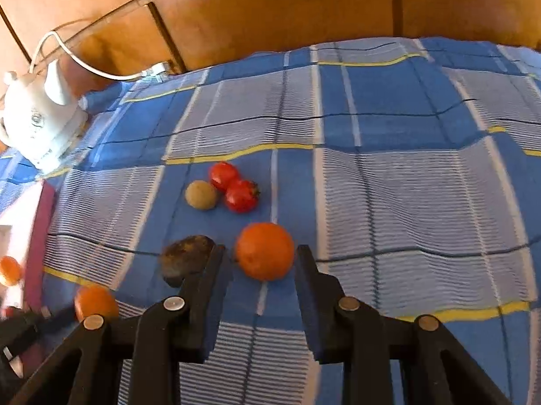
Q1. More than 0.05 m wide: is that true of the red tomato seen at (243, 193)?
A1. no

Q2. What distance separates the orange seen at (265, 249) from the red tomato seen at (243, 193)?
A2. 0.062 m

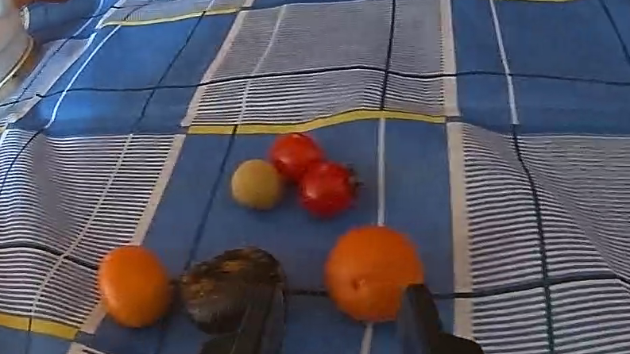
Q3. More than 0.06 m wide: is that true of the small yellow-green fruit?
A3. no

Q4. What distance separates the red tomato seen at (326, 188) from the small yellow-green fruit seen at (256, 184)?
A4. 0.037 m

